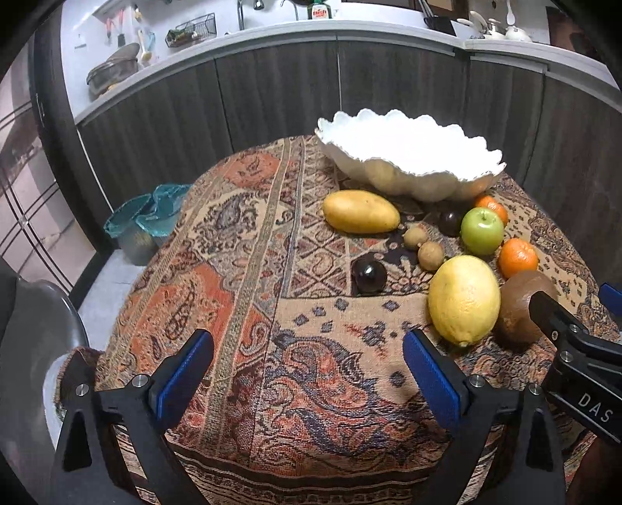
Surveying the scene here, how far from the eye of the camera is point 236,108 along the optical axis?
67.3 cm

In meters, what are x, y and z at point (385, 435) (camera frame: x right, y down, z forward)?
(0.045, 0.100, 0.108)

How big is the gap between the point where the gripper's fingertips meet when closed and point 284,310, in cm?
5.1

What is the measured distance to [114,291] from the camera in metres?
0.884

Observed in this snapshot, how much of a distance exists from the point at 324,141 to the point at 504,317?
0.273 metres

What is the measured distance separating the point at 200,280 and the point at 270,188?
0.166 metres

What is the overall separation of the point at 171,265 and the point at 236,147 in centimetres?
72.3

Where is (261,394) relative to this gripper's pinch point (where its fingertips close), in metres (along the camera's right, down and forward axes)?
(-0.030, 0.047, 0.003)

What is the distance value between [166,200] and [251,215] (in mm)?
867

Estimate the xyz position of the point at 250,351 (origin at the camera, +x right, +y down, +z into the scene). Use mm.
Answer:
(-41, 61, 155)

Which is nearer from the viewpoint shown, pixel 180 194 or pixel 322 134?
pixel 322 134

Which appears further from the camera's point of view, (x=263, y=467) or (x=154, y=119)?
(x=154, y=119)

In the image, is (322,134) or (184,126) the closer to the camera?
(322,134)

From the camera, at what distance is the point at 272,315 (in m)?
0.175

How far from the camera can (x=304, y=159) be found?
0.375 meters

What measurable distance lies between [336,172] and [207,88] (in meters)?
0.670

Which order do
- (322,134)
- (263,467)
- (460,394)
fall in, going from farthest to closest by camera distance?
(322,134) → (263,467) → (460,394)

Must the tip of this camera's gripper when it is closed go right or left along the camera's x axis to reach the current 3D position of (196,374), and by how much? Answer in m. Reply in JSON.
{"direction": "left", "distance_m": 0.048}

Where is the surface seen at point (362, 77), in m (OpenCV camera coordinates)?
(0.168, -0.590, 0.576)

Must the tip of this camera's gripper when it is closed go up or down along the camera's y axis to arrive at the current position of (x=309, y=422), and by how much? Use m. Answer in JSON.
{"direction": "down", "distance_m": 0.058}

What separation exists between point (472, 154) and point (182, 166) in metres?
0.988

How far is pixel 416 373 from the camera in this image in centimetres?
9.4

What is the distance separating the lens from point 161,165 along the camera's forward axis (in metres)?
0.826

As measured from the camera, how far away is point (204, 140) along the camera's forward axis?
29.77 inches

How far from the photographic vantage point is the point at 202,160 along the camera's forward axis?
2.692 feet

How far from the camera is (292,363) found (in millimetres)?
148

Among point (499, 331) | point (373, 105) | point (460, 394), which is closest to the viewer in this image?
point (460, 394)
